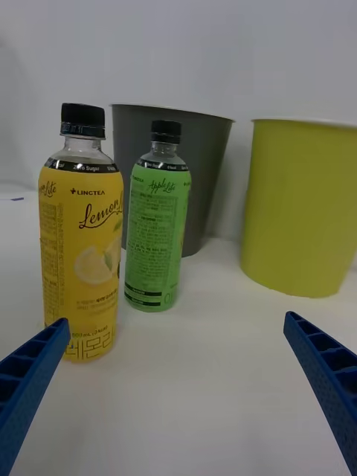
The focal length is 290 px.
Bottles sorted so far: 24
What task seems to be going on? Sorting bottles into bins
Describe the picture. A yellow-label bottle and a green-label bottle, both with black caps, stand on a white surface near a dark gray bin and a yellow-green bin, with blue gripper fingers at the edges.
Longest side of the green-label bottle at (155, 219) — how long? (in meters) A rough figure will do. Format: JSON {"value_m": 0.21}
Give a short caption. Two drink bottles and two bins stand on a white surface in front of an open gripper.
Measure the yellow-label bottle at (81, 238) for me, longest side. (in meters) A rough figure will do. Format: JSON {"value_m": 0.21}
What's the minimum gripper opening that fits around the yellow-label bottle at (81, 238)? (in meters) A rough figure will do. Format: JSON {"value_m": 0.06}
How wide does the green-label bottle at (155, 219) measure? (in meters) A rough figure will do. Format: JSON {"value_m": 0.06}
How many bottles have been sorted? 24 bottles have been sorted so far.
